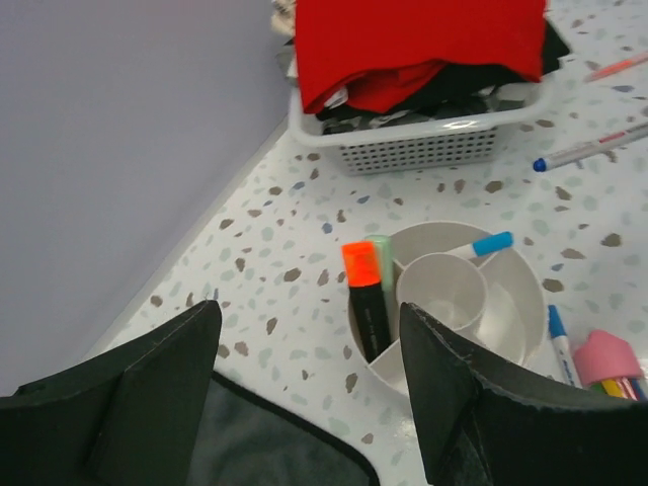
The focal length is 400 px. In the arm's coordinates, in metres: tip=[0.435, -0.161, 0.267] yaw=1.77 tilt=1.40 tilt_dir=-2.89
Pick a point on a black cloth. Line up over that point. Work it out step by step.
Black cloth: at (456, 81)
Going straight down, the gripper lands at: (393, 413)
Error right in the picture ≈ 0.098 m
Error up in the picture ≈ 0.256 m
Picture right, in the arm's axes = (cos(yaw), sin(yaw)) = (cos(1.77), sin(1.77)) = (-0.198, 0.980)
Picture up, in the arm's axes = (-sin(yaw), cos(yaw)) = (-0.980, -0.198)
Move = error right × picture right + error up × picture up = 0.098 × (-0.198, 0.980) + 0.256 × (-0.980, -0.198) = (-0.270, 0.045) m
Target = tip + move = (0.435, -0.161) + (-0.270, 0.045) = (0.165, -0.116) m
Length of the move = √((-0.270)² + 0.045²) = 0.274 m
Lined up already (within 0.02 m)? 0.274 ≥ 0.02, so no
